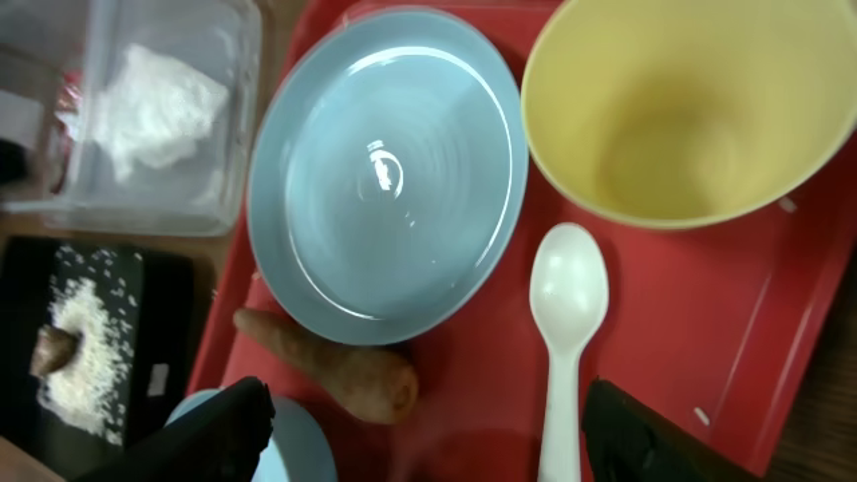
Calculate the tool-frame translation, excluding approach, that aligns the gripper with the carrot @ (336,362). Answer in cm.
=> Left: 4.5 centimeters and down: 7.7 centimeters
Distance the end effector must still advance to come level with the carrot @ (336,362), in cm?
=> 10.2 centimeters
